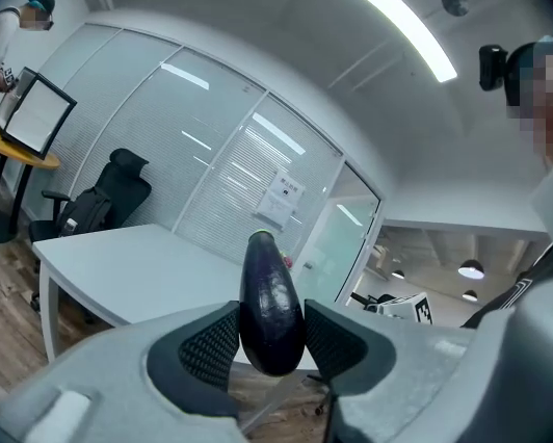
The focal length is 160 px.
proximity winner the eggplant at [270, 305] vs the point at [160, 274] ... The eggplant at [270, 305]
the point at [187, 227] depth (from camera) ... 1.2 m
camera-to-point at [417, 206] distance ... 1.8 m
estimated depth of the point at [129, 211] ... 0.9 m
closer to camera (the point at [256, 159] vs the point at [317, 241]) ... The point at [256, 159]
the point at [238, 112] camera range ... 1.3 m
